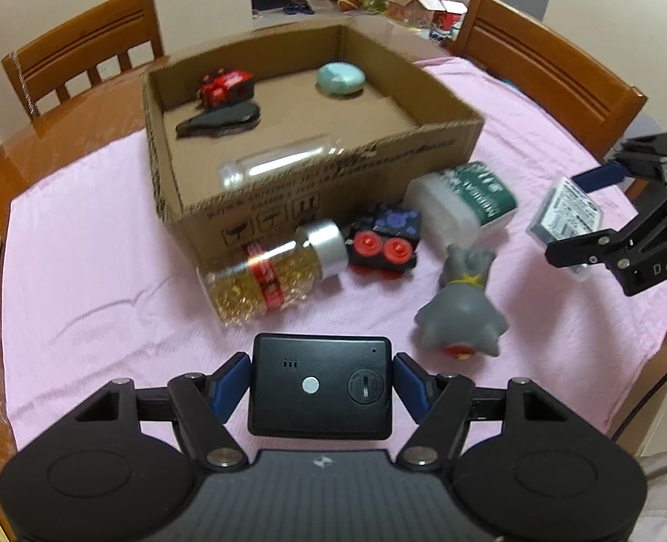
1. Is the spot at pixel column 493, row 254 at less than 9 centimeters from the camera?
nope
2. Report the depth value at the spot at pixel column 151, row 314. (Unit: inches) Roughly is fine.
8 inches
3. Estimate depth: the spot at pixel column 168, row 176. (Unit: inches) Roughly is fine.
9 inches
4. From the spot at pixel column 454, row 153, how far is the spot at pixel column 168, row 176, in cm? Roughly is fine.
23 centimeters
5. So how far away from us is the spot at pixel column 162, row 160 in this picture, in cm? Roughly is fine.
21 centimeters
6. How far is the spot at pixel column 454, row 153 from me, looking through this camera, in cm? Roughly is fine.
25 centimeters
